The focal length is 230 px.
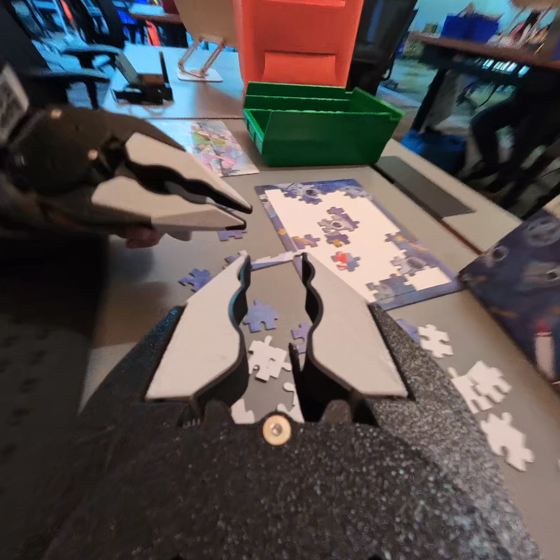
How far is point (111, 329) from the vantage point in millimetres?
226

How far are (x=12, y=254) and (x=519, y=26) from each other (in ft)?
8.626

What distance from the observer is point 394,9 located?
3.189 feet

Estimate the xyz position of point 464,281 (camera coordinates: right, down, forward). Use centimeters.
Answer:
(25.3, 0.3, 32.1)

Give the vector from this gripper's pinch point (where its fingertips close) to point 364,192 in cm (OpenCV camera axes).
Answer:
(16.6, -15.6, 30.6)

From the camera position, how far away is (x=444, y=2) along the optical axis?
3402mm

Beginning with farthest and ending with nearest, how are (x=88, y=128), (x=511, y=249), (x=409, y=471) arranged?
(x=511, y=249) → (x=88, y=128) → (x=409, y=471)

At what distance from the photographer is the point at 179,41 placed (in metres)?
2.135

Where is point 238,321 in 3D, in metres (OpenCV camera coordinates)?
(-0.018, 0.018, 0.102)

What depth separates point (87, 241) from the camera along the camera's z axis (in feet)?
0.924

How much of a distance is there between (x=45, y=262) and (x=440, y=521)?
0.350 metres

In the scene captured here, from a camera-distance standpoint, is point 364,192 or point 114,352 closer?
point 114,352

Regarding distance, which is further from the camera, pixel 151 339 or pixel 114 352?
pixel 114 352

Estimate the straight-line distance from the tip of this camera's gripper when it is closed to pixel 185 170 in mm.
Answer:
96

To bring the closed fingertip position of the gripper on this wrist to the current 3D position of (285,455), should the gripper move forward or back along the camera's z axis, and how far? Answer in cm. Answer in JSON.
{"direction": "back", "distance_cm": 10.4}

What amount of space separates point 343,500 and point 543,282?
1.119ft

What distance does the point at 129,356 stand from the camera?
0.073 m

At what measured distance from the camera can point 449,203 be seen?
0.464 metres

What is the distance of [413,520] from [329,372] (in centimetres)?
3.3

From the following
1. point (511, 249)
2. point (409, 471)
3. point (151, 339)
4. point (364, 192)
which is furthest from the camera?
point (364, 192)

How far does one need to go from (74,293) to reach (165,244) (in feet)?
0.371

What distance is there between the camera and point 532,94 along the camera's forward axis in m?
1.550

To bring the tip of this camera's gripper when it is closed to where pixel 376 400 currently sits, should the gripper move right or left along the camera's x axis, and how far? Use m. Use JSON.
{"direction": "right", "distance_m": 0.026}

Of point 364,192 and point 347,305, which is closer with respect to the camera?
point 347,305

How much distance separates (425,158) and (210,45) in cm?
297.1

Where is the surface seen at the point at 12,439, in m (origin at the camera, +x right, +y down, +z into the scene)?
(-0.170, 0.101, 0.149)

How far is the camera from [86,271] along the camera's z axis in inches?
9.81
